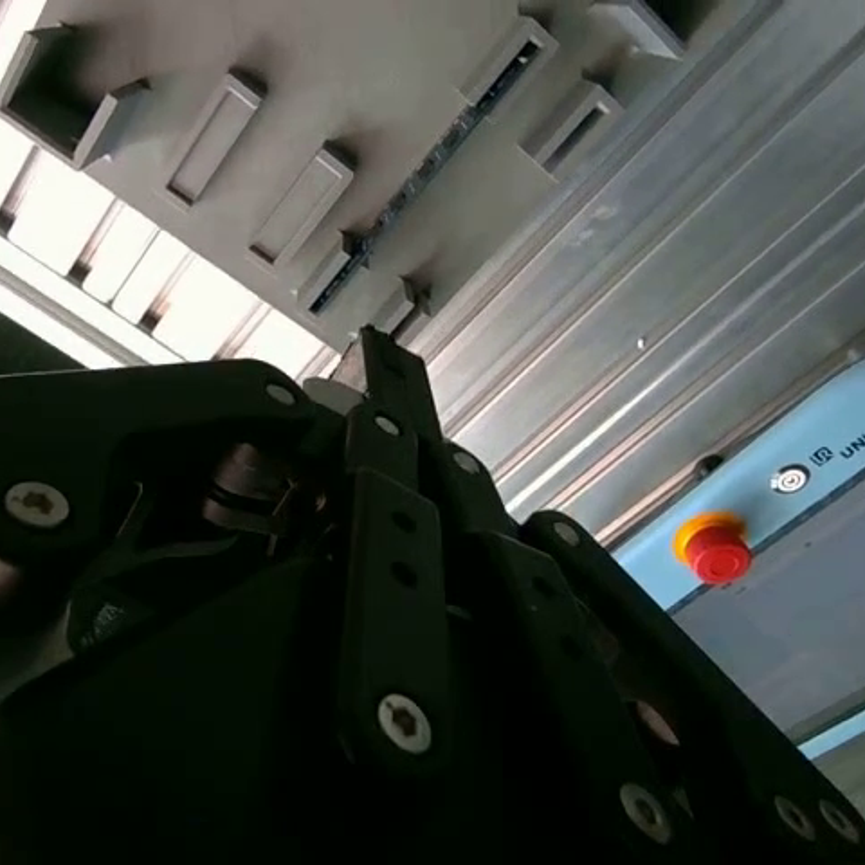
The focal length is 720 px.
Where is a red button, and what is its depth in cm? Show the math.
Location: (716, 550)
Opposite edges: (704, 528), (731, 581)
Span in pixels = √((731 - 704)² + (581 - 528)²) = 59 px
Real span ≈ 3.0 cm
Depth = focal length · real span / span in pixels = 720 · 3.0 / 59 = 36.6 cm
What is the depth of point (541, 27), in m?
0.256
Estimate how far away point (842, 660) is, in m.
0.427
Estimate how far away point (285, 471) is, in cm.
11.7
